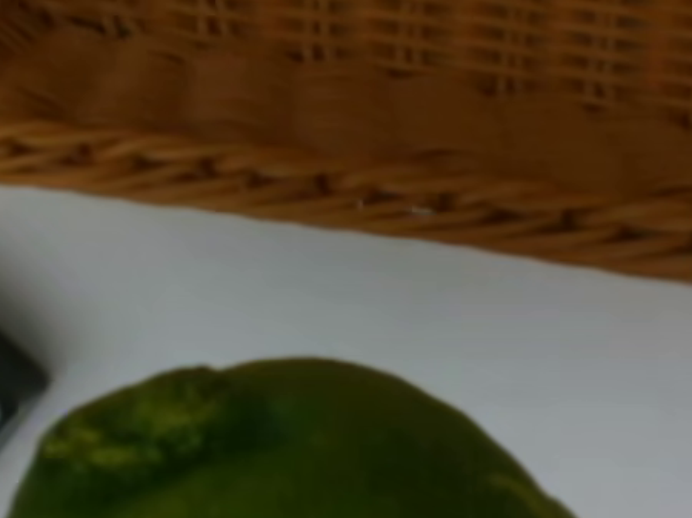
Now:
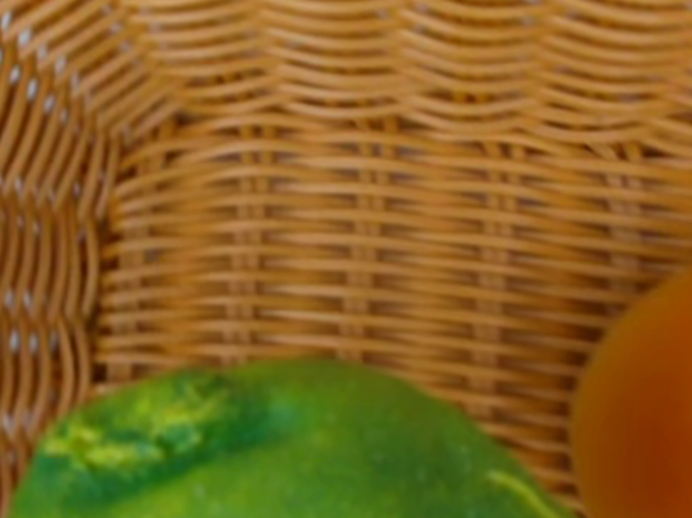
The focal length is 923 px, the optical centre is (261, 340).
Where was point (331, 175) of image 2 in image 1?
out of view
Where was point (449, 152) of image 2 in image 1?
out of view
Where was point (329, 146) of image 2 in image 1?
out of view
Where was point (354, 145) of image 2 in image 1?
out of view
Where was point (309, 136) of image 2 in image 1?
out of view
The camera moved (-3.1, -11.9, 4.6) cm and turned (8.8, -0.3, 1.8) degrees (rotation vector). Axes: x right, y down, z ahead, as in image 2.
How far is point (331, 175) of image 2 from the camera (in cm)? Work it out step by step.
Match in image 1: out of view, so can't triangulate
Depth: about 19.6 cm
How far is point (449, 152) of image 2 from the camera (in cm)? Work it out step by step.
Match in image 1: out of view, so can't triangulate
Depth: about 19.2 cm
